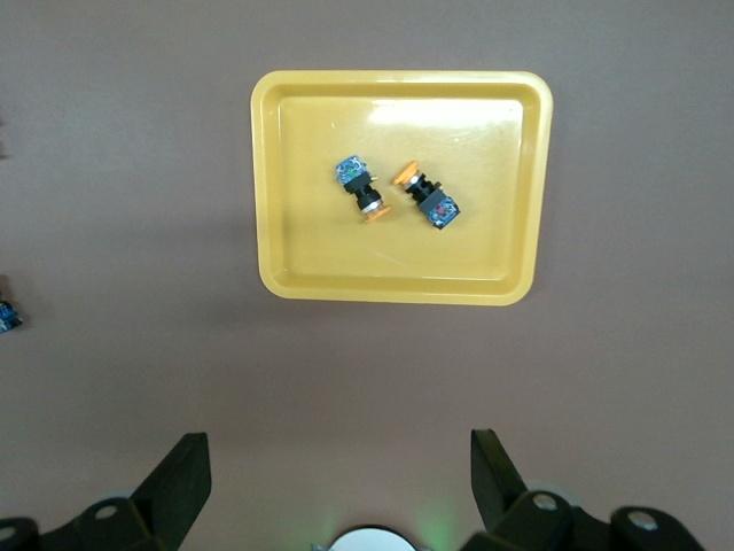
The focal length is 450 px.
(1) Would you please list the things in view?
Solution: Yellow tray, small blue-and-black parts with orange ends, partly visible blue part at left edge, black gripper fingers, white rounded object at bottom
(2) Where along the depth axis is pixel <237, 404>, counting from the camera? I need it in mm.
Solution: 637
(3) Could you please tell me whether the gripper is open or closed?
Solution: The gripper is open, with its two fingers spread wide apart.
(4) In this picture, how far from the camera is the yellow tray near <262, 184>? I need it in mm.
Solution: 522
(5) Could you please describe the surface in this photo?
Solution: It is a plain, smooth grey surface.
